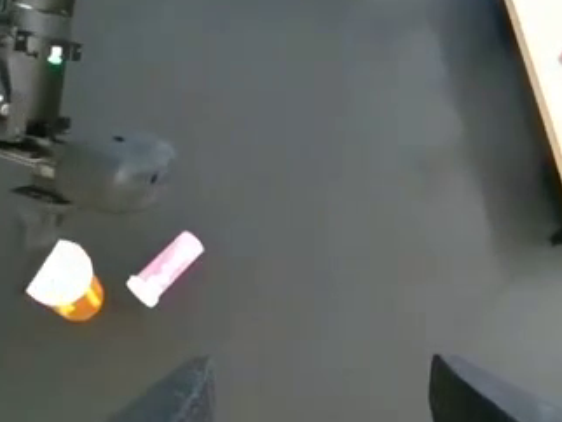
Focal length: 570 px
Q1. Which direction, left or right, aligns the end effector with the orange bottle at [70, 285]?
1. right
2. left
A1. 2.

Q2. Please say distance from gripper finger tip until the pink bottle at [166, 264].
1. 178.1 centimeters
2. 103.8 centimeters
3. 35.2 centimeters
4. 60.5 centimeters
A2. 3.

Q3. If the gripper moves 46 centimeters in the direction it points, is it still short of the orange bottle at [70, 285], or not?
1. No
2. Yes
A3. 1.

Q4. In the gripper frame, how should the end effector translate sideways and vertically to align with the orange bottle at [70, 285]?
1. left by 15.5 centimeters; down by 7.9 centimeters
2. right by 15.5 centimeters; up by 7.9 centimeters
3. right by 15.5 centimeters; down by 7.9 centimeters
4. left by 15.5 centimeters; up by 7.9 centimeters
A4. 1.

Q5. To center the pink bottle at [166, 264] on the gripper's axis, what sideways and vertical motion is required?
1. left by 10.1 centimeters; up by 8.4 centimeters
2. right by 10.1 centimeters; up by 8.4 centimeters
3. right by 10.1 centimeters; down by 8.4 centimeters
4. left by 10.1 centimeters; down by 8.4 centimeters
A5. 4.

